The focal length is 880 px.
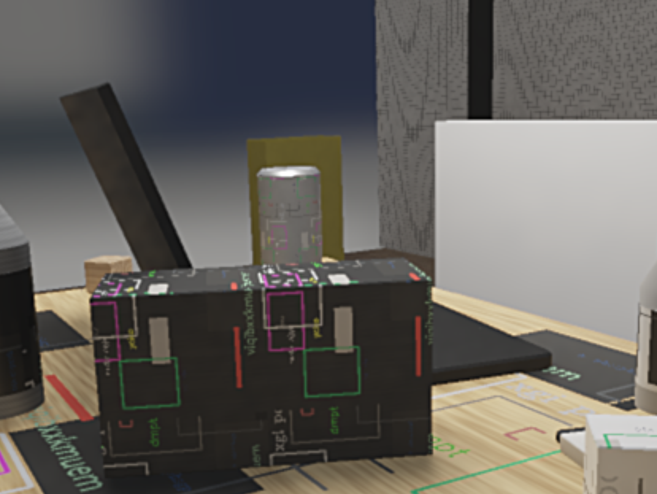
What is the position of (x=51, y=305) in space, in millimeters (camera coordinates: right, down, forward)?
(-278, 59, 877)

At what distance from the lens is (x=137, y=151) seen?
503 millimetres

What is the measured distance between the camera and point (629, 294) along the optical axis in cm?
91.7

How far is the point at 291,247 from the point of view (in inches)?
36.19

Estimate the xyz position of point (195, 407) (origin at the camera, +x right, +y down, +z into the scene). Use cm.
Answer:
(-6.9, 8.4, 45.6)

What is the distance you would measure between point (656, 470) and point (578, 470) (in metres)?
0.080

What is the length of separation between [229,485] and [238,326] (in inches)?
3.20

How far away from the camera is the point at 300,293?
453 mm

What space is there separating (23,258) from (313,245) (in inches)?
16.34

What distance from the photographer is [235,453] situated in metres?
0.462

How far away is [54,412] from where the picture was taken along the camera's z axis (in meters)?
0.561

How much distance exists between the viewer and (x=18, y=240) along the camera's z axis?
0.553 m

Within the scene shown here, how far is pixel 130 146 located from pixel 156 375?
0.135 meters

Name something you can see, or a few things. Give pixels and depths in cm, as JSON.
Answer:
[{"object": "can", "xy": [289, 215], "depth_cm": 91.4}, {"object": "box", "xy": [262, 366], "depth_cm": 45.7}]

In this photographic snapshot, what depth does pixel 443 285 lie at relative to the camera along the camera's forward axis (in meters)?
1.194
